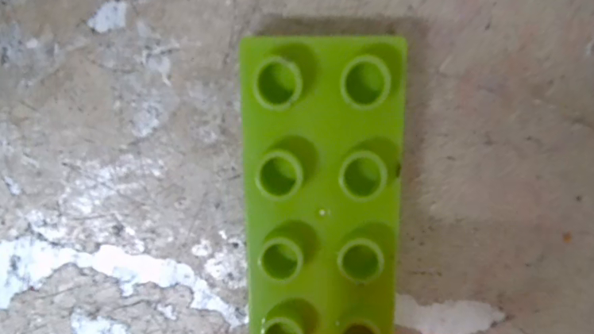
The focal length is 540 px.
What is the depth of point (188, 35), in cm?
11.0
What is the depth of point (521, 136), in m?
0.112
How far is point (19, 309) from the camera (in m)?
0.130
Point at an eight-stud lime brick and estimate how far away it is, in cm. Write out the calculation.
Location: (322, 89)
Opposite edges: (245, 198), (399, 196)
Size in the image = √((399 − 245)² + (198 − 196)²) = 154 px
Actual size ≈ 3.1 cm
Depth = focal length × actual size ÷ size in the image = 540 × 3.1 ÷ 154 = 10.9 cm
